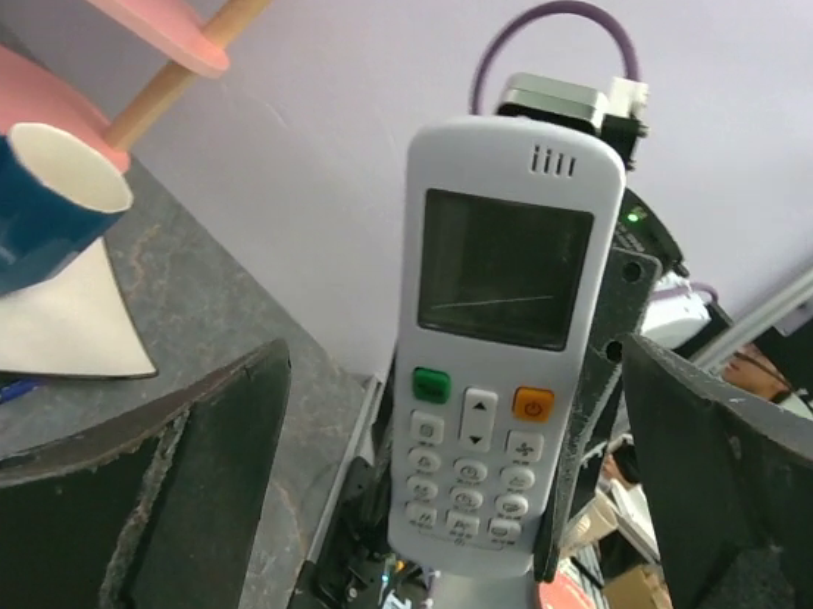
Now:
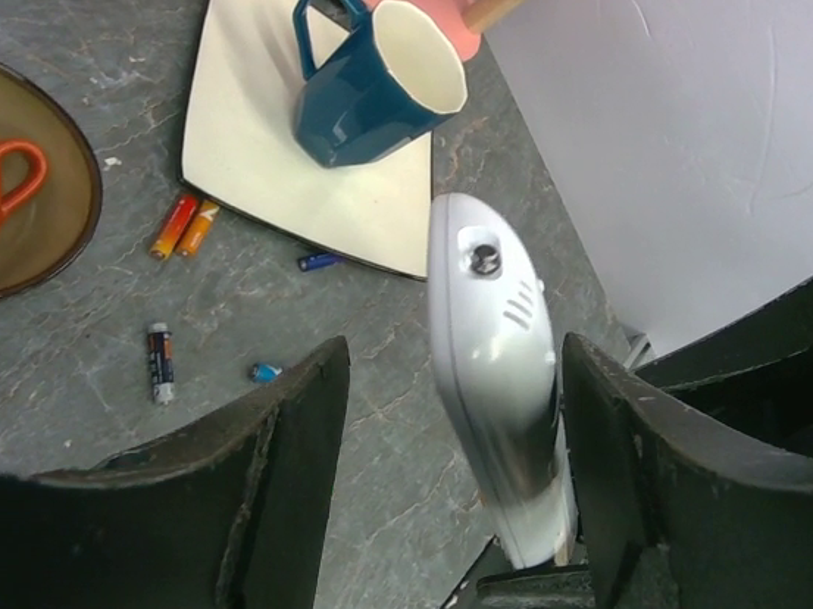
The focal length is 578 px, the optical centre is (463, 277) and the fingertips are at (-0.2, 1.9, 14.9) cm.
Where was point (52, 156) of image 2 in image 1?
out of view
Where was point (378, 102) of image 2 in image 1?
[36, 219]
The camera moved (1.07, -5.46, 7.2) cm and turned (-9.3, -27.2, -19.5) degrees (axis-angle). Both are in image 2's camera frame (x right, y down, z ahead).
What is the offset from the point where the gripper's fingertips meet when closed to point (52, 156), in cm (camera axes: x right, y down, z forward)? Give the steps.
In image 1: out of view, so can't triangulate
Depth ≈ 26.2 cm
Right of the camera ≈ -18.9 cm
Down from the camera ≈ -5.6 cm
Offset = (right, down, depth) - fingertips = (-18.9, -5.6, 26.2) - (-0.2, 1.9, 14.9) = (-18.7, -7.5, 11.3) cm
Between the fingers? no
